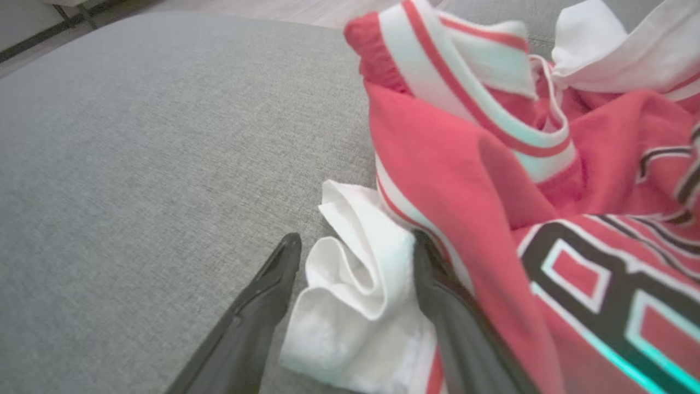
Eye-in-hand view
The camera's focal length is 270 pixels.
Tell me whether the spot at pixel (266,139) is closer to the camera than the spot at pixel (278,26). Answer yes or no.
yes
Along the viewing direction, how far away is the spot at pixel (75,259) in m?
about 0.124 m
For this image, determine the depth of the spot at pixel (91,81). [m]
about 0.229 m
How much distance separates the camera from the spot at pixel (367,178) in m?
about 0.133 m
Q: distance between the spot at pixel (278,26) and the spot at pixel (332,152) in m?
about 0.207 m
